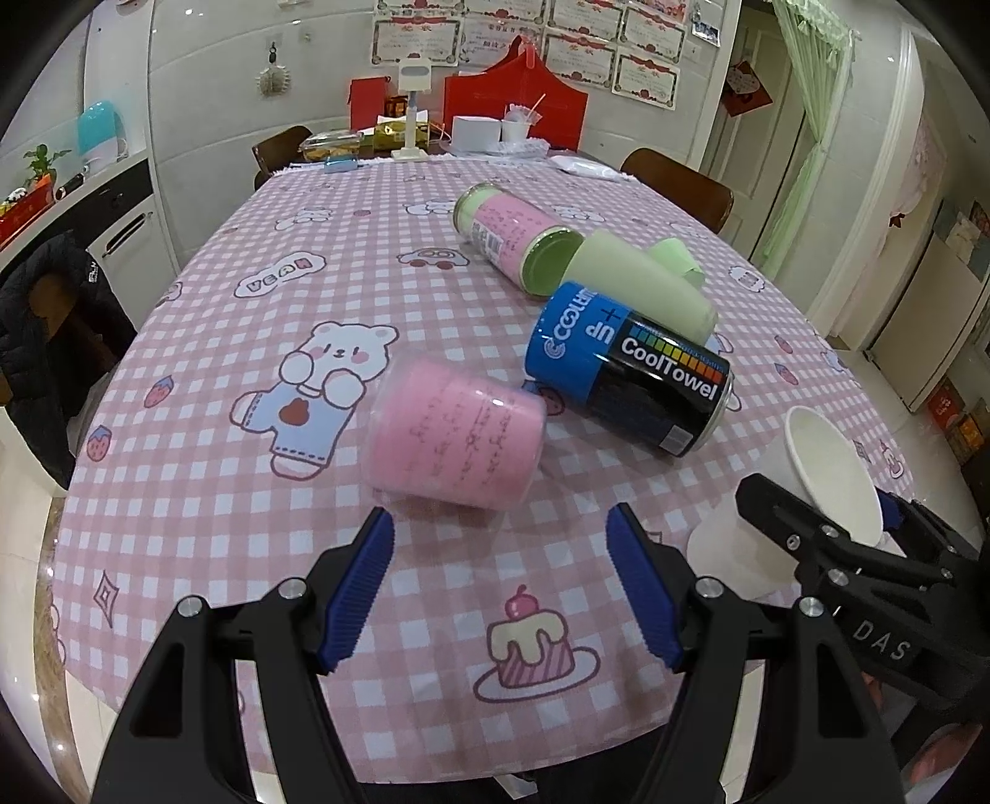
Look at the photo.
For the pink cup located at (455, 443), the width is 67 mm.
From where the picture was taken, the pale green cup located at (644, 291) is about 225 mm away.
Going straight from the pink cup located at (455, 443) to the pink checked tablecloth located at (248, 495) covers 123 mm.
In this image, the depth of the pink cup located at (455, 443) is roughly 140 mm.
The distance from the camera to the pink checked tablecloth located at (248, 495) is 166 mm.
